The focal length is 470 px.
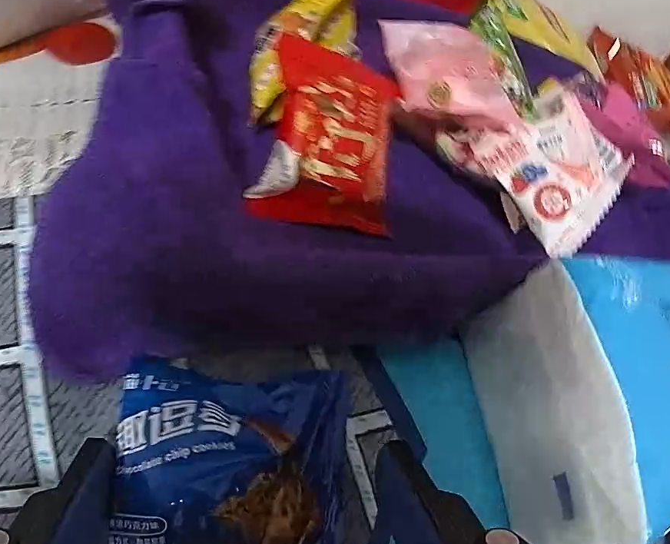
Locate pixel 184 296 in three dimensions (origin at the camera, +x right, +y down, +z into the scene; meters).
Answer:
(-0.035, 0.005, 0.106)

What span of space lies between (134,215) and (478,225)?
0.145 meters

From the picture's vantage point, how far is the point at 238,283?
109mm

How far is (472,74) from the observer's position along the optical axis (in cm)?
17.5

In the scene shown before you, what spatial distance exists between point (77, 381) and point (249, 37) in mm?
203

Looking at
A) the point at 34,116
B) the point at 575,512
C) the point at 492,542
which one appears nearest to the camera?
the point at 492,542

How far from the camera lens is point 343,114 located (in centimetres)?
15.5

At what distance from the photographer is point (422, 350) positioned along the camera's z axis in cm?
15.7

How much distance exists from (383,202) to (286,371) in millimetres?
82

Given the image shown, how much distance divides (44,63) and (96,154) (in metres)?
0.122

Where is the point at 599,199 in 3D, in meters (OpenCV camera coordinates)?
(0.099, -0.029, 0.155)

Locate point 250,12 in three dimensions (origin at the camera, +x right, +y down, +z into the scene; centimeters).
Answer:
(-4.0, -14.7, 23.5)

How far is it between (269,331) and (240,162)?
69 millimetres

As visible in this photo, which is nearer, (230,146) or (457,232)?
(230,146)

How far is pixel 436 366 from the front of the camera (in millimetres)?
155

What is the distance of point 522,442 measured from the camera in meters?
0.136

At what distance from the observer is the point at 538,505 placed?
0.412 feet

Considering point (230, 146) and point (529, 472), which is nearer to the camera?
point (529, 472)

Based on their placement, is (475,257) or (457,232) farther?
(457,232)

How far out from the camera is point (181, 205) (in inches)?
4.37

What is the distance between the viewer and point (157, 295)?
104mm

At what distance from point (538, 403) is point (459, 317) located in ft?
0.121

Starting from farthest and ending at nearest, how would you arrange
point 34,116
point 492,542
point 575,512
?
1. point 34,116
2. point 575,512
3. point 492,542
